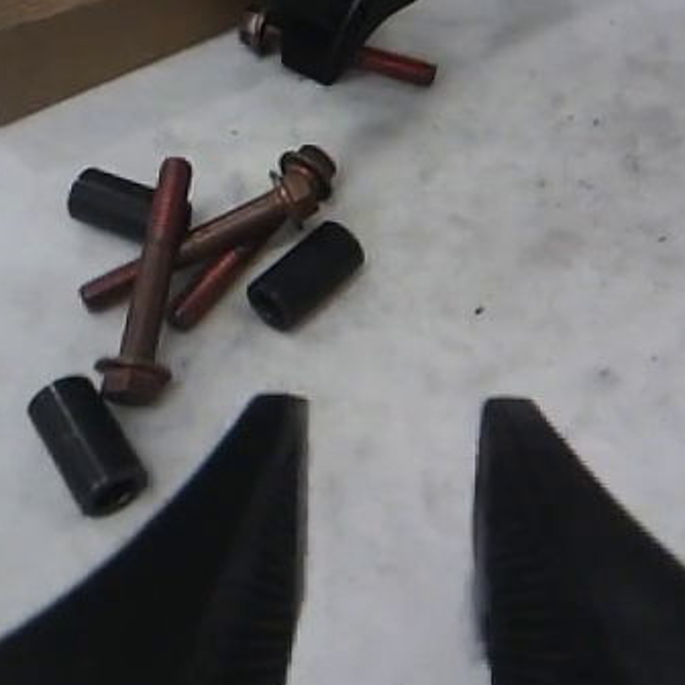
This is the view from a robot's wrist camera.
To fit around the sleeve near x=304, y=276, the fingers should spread 1.8cm.
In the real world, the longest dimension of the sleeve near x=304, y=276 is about 3.6cm.
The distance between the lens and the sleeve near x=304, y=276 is 28.7cm.
